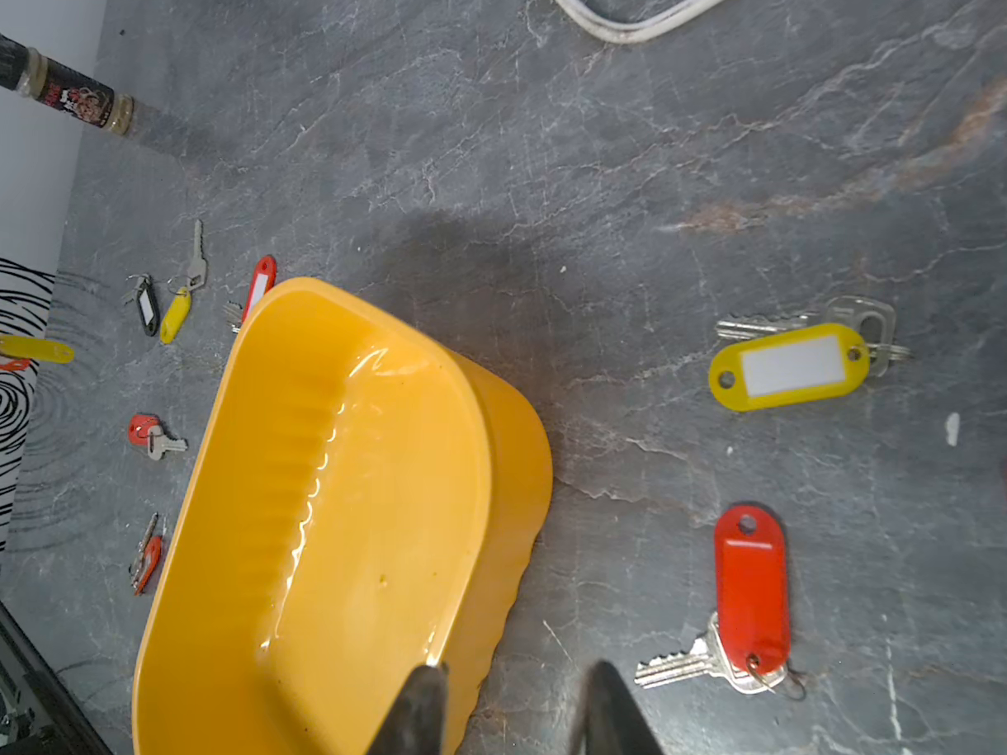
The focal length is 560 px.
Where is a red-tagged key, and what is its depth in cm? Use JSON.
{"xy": [751, 544], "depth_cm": 18.6}
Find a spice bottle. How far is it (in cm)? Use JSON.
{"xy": [8, 63], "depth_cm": 45.4}
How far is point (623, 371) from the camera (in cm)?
22.1
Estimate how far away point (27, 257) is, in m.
0.623
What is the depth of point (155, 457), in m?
0.422
